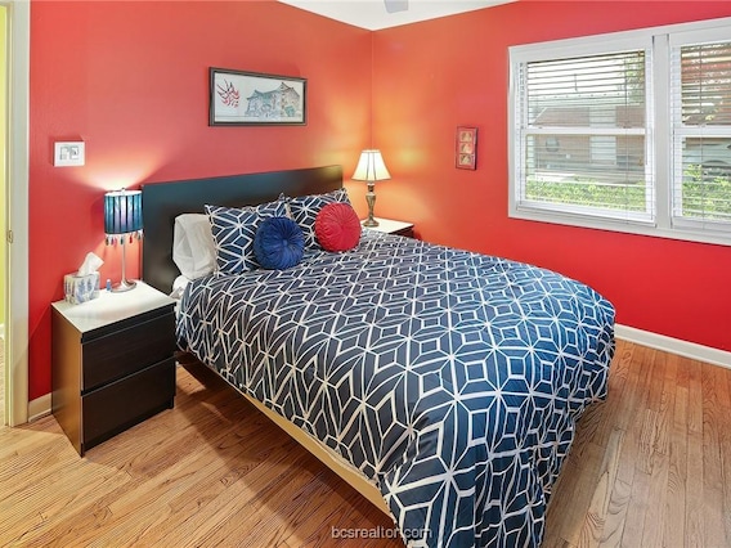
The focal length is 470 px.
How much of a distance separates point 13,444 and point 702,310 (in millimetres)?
4032

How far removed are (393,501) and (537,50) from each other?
131 inches

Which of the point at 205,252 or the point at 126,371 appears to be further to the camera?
the point at 205,252

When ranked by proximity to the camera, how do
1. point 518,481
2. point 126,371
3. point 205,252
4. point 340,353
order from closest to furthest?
point 518,481 < point 340,353 < point 126,371 < point 205,252

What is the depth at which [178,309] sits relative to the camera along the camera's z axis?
286 centimetres

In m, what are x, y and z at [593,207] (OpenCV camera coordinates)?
(1.71, -0.49, 3.44)

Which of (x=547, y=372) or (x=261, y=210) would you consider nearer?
(x=547, y=372)

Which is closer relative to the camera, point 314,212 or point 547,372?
point 547,372

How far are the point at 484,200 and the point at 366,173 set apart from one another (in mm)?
1085

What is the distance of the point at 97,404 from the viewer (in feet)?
7.44

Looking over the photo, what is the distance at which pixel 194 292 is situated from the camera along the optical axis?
2.74 m

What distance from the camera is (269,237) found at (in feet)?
9.27

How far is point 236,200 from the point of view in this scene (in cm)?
340

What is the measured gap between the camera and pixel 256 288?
2.51 meters

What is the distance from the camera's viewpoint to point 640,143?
3.13 meters

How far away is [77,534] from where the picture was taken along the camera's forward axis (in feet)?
5.94

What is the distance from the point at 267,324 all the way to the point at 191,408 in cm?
87

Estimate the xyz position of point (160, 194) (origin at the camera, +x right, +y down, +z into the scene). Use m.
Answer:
(-1.27, -0.49, 2.95)

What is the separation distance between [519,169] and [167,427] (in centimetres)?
308

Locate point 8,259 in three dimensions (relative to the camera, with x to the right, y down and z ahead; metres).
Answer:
(-1.77, -0.07, 2.40)

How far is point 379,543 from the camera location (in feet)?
5.71

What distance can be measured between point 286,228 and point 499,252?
1942 millimetres

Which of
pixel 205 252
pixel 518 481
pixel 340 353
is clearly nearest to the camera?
pixel 518 481
